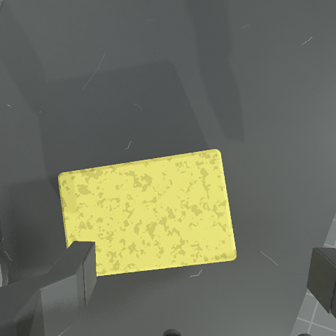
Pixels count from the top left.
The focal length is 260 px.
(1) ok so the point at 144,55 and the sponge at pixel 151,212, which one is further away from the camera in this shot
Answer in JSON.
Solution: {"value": "point at 144,55"}
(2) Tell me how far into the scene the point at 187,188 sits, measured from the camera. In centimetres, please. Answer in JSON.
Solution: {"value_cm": 14.2}
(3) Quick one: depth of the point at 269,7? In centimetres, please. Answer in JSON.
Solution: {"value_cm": 17.8}
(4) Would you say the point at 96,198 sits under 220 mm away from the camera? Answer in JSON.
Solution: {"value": true}
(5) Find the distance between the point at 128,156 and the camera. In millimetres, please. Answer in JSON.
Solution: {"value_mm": 179}
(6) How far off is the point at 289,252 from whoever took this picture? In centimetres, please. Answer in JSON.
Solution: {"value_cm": 17.3}
